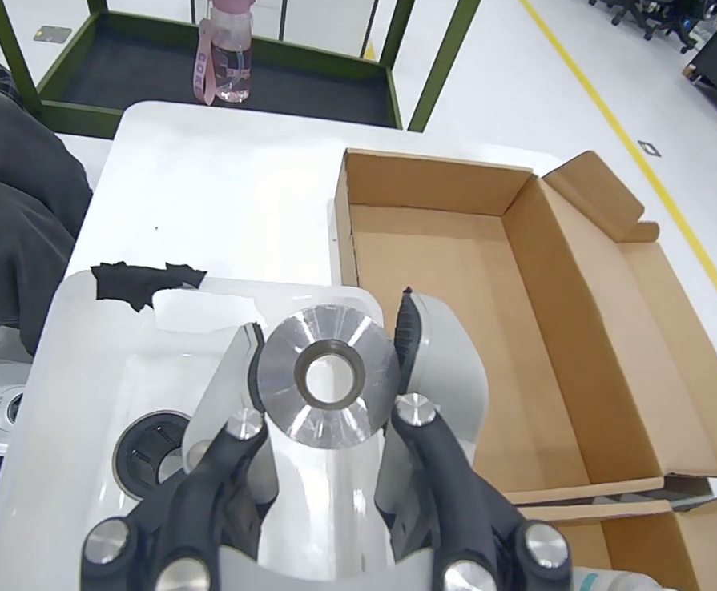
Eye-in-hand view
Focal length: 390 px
How much more distant from the viewpoint is the spot at pixel [658, 129] than the spot at pixel [278, 260]? 187.3 centimeters
Looking at this photo, what's the depth of the pink bottle at [226, 50]? 73.0 centimeters
Does the white tray at [102, 368] fall at a range of less than 54 centimeters from the camera? Return a boolean. True
